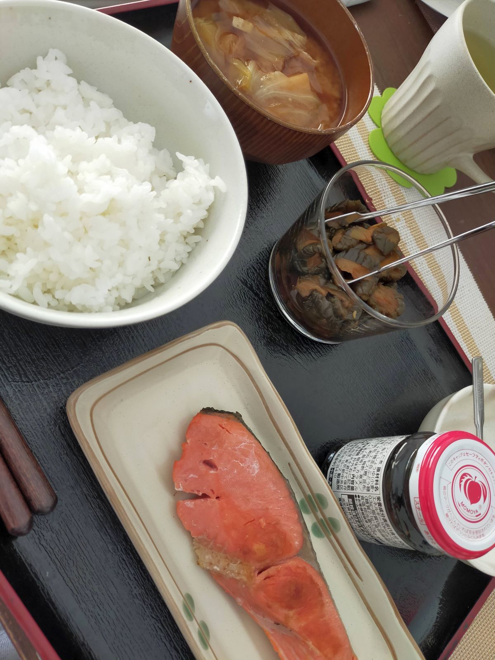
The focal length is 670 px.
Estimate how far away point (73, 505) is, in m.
0.298
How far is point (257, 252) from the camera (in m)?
0.368
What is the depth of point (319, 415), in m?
0.362
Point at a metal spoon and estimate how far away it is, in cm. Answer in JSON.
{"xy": [478, 395], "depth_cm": 38.1}
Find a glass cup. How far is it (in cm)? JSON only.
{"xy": [370, 296], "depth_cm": 33.8}
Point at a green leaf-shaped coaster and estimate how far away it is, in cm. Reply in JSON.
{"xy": [392, 160], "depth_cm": 41.7}
